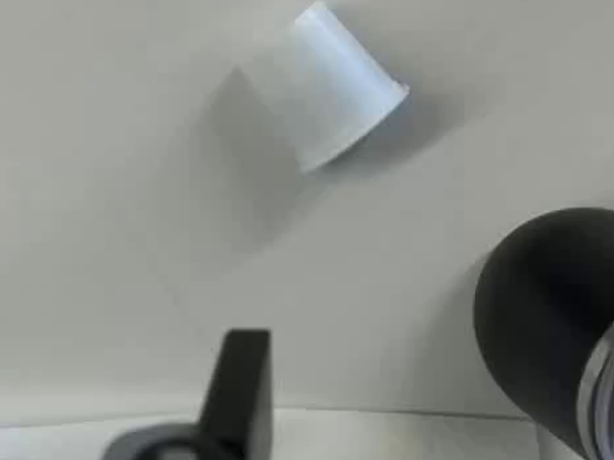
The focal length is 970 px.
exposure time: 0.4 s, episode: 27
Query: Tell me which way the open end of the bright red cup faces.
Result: The cup is white, not red.
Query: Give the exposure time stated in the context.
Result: 0.4 s
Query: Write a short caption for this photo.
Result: Robot's view of a pale work surface
Query: Who's closer to the camera, the small white cup @ (324,89) or point (215,403)? Tell me briefly.
Result: That would be point (215,403).
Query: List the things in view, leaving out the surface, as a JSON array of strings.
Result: ["white cup", "black rounded container with a silvery rim", "black gripper part"]
